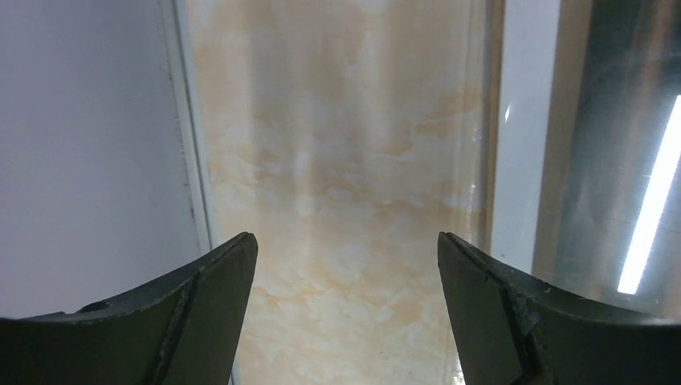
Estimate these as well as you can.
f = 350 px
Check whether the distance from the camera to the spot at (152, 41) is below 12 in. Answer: Yes.
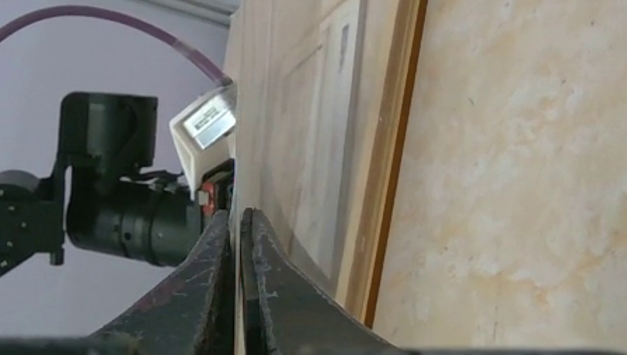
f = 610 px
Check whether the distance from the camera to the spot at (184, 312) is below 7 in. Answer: Yes.
